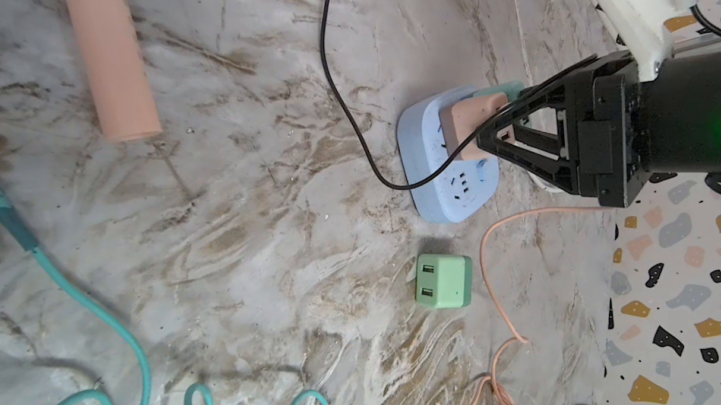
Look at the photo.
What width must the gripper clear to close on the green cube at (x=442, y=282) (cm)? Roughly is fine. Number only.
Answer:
5
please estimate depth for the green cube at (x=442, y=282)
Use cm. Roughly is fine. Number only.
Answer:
32
